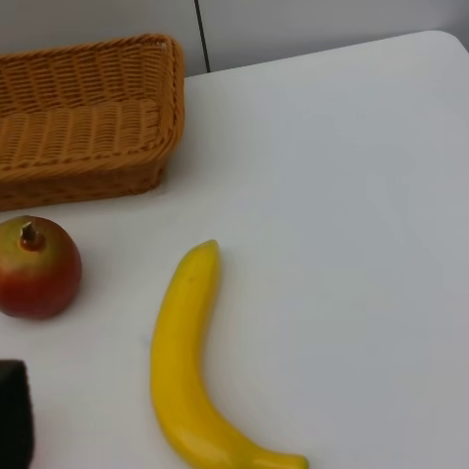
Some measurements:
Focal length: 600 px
Query: When pixel columns are numbered from the right, which object has the smaller column index, the banana near [206, 441] or the red fruit near [28, 266]?
Result: the banana
Query: In standard image coordinates, where y grows downward, which of the red fruit near [28, 266] or the banana near [206, 441] has the smaller y value?
Result: the red fruit
Query: Wiping the photo from its left edge toward its right edge, which gets reached sooner, the red fruit near [28, 266] or the banana near [206, 441]?
Result: the red fruit
